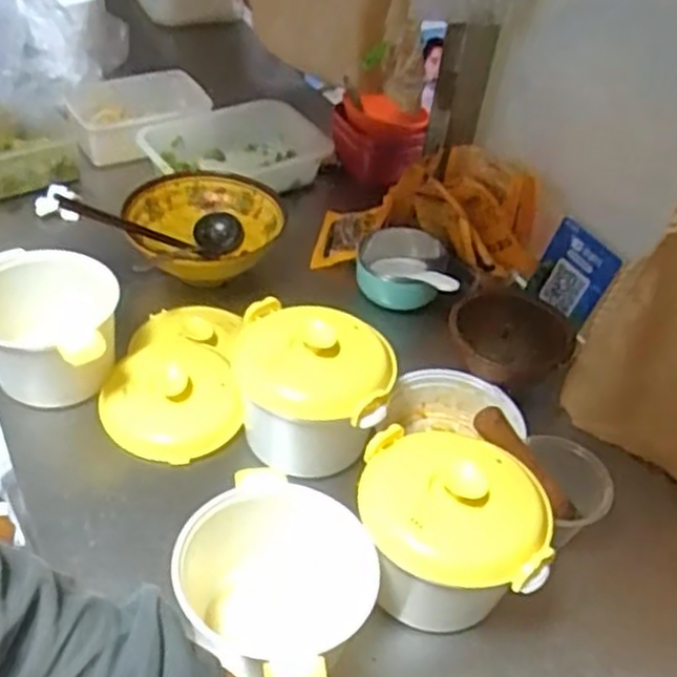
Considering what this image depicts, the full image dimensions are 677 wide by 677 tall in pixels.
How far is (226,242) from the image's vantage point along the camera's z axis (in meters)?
1.16

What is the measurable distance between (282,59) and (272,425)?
1076mm

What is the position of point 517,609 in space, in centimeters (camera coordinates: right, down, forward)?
(17.8, 27.3, 75.3)

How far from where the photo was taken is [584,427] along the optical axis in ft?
3.17

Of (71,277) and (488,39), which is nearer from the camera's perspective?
(71,277)

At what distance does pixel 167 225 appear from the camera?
117.7 cm

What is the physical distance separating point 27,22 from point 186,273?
0.92m

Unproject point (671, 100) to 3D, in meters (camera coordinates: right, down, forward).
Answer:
(0.538, -0.377, 1.371)

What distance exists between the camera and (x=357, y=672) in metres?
0.68

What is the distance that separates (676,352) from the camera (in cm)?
88.3

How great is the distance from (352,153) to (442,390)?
0.60 m

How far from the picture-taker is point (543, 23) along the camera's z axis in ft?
3.89

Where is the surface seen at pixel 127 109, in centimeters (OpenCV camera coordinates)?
(-37.0, -38.6, 137.7)

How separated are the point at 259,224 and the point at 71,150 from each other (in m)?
0.38

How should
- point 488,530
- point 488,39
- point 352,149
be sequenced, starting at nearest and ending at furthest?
point 488,530 < point 488,39 < point 352,149

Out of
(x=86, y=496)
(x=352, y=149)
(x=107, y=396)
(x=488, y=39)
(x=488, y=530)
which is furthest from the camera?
(x=352, y=149)

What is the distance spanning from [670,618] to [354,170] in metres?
0.91

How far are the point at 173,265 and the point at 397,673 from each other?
0.58 meters

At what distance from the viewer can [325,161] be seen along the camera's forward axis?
1.42 metres

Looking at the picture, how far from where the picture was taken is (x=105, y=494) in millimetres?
818

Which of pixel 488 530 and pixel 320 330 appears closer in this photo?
pixel 488 530

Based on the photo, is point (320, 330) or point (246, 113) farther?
point (246, 113)

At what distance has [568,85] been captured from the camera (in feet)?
4.36
